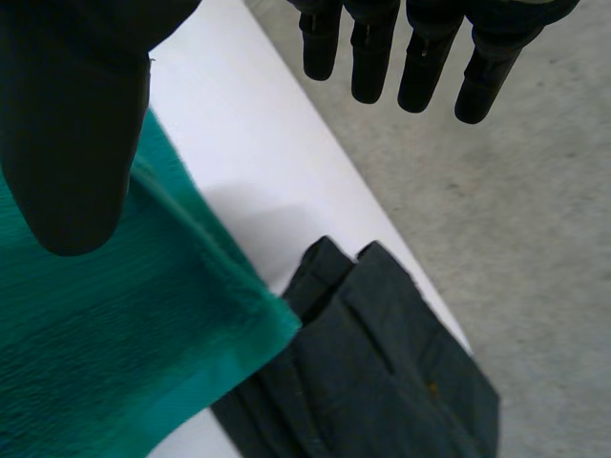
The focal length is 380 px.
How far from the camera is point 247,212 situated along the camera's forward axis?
0.312m

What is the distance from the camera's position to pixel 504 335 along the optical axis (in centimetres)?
57.0

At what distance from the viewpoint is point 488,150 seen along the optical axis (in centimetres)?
51.3

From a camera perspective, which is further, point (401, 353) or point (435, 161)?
point (435, 161)

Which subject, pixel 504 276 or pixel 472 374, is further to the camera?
pixel 504 276

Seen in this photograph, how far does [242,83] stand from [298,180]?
0.132 m

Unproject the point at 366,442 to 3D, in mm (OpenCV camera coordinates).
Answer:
(30, 102, 175)

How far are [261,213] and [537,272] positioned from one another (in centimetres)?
42.7

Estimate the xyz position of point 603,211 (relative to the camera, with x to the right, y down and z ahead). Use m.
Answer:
(0.386, -0.019, 0.477)

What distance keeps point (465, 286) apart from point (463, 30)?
0.362 metres

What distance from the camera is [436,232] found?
572 mm

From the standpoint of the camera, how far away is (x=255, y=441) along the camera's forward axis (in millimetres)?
191

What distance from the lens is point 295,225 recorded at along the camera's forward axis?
0.358 meters

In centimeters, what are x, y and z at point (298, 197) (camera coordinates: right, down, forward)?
(-0.4, -2.9, 39.3)

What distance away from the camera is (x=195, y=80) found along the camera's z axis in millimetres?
354

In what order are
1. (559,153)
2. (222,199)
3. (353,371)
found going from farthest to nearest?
(559,153)
(222,199)
(353,371)

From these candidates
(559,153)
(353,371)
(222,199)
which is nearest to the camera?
(353,371)

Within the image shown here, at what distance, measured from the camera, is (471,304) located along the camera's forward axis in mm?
579

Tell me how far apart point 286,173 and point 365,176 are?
22.6cm

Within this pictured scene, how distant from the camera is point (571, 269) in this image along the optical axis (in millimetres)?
509

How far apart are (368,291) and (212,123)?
8.16 inches

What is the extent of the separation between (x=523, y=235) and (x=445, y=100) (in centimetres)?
21.7

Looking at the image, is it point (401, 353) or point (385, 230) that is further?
point (385, 230)
